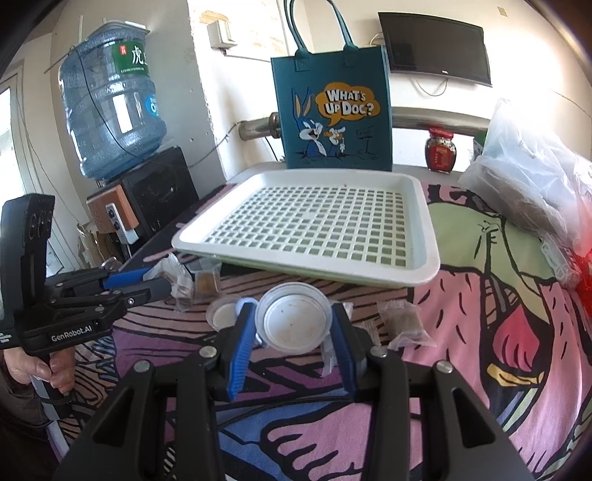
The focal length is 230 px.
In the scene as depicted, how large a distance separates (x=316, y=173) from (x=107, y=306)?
0.374m

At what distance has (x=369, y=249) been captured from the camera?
0.239 m

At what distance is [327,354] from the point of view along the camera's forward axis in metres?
0.162

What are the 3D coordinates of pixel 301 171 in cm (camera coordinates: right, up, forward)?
(1.6, 14.5, 40.5)

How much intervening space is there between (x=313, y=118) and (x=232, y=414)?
21.27 inches

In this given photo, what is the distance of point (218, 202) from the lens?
0.354 m

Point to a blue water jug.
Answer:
[111,100]

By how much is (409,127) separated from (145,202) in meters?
0.662

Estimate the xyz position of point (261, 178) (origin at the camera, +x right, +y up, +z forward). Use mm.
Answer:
(-64, 144, 441)

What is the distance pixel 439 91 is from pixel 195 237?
5.443 feet

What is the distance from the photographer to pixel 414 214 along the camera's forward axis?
0.848 ft

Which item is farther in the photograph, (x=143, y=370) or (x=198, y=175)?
(x=198, y=175)

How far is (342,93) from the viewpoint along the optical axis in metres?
0.401

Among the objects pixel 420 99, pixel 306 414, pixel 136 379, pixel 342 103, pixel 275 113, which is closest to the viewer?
pixel 136 379

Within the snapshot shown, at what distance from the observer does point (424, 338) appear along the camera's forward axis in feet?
0.489

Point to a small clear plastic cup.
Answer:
(294, 321)

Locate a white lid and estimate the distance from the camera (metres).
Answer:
(224, 315), 0.209 metres

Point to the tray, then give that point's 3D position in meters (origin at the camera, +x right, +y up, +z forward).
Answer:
[422, 255], at (0.123, -0.006, 0.192)

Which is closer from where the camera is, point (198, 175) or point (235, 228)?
point (235, 228)

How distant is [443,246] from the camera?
0.237 m

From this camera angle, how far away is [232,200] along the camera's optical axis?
382 millimetres
